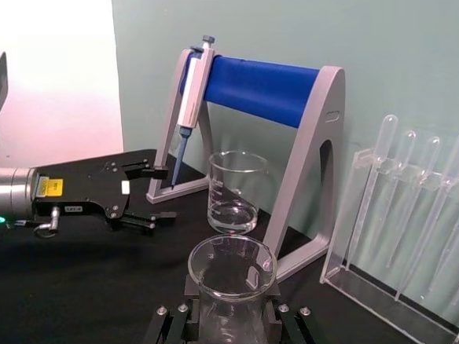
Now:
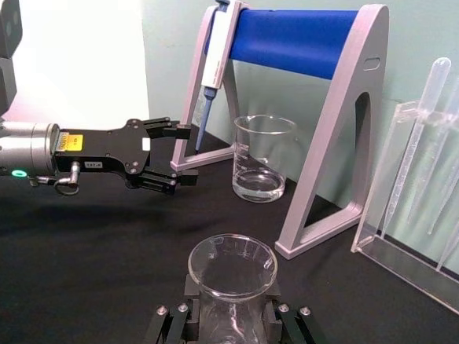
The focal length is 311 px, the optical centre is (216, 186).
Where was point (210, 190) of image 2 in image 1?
[186, 223]
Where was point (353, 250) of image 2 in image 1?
[321, 282]
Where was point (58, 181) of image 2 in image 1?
[38, 226]
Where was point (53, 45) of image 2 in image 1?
[26, 74]
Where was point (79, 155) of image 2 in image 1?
[60, 201]
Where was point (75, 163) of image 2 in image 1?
[55, 208]
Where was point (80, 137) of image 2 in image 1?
[60, 181]
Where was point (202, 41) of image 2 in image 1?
[177, 81]
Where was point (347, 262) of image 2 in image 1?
[317, 293]
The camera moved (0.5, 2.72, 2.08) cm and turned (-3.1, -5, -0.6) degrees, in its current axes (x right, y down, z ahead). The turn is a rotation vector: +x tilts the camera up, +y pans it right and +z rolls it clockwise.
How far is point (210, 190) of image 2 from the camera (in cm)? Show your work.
Match in image 1: (186, 223)
Lens distortion: small
With the camera's turn undone = (186, 223) rotated by (3.1, 5, 0.6) degrees = (213, 206)
Shift in y = 206 − 190 = 16 px
Pixels from centre = 206 − 186 = 20 px
Depth = (focal length × move down − pixels from centre × move ahead) ÷ shift = (311 × 2.72 − 20 × 2.08) ÷ 16 = (845.92 − 41.6) ÷ 16 = 804.32 ÷ 16 = 50.3 cm
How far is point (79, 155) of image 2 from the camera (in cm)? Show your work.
Match in image 1: (60, 201)
Lens distortion: small
With the camera's turn undone = (60, 201) rotated by (3.1, 5, 0.6) degrees = (93, 182)
Shift in y = 182 − 155 = 27 px
Pixels from centre = 182 − 186 = -4 px
Depth = (focal length × move down − pixels from centre × move ahead) ÷ shift = (311 × 2.72 − (-4) × 2.08) ÷ 27 = (845.92 − (-8.32)) ÷ 27 = 854.24 ÷ 27 = 31.6 cm
